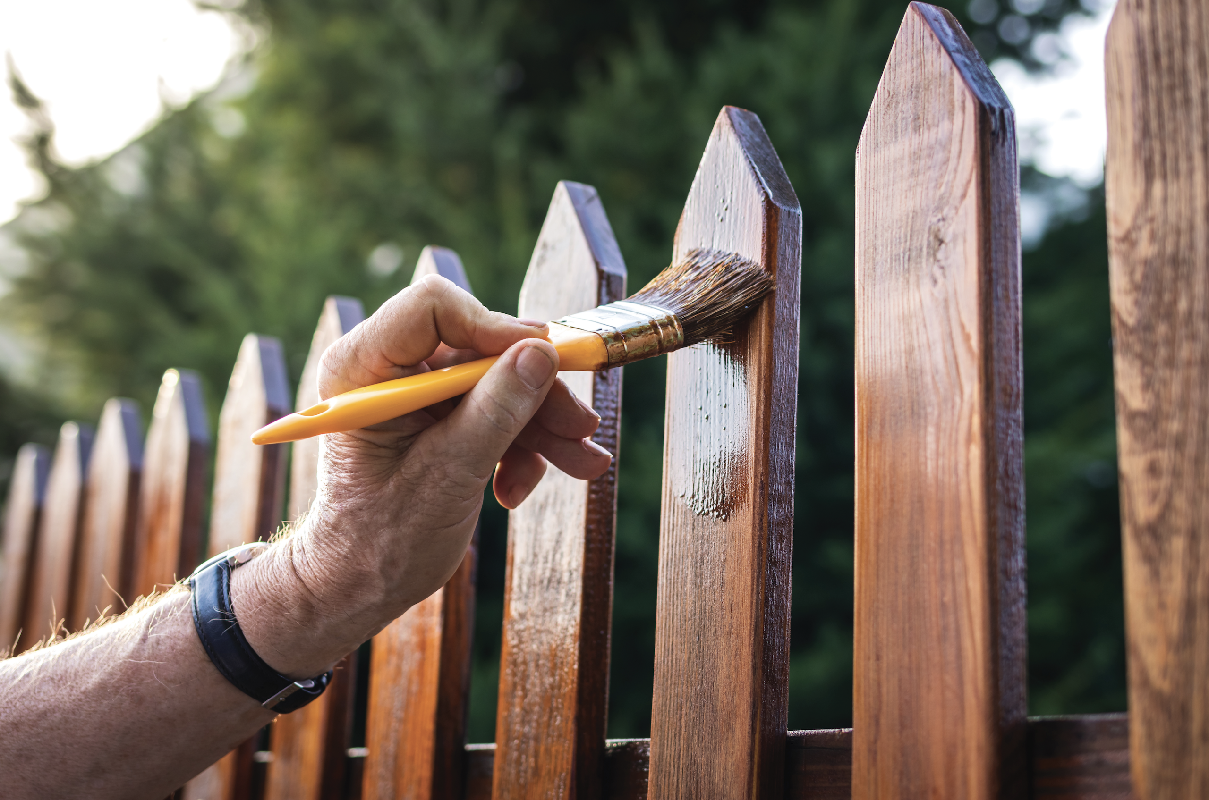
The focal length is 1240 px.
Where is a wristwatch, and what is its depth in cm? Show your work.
Position in the image: (234, 641)
Opposite edges: (201, 566), (285, 713)
Span in pixels = √((285 - 201)² + (713 - 566)²) = 169 px
True span ≈ 6.6 cm
Distance = focal length × true span / span in pixels = 1240 × 6.6 / 169 = 48.4 cm
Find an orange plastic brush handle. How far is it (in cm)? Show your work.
Position in the image: (416, 391)
Opposite edges: (251, 439), (602, 340)
Span in pixels = √((602 - 251)² + (439 - 340)²) = 365 px
True span ≈ 11.7 cm
Distance = focal length × true span / span in pixels = 1240 × 11.7 / 365 = 39.7 cm
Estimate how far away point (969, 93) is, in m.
0.386
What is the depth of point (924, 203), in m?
0.400
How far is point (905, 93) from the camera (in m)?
0.415
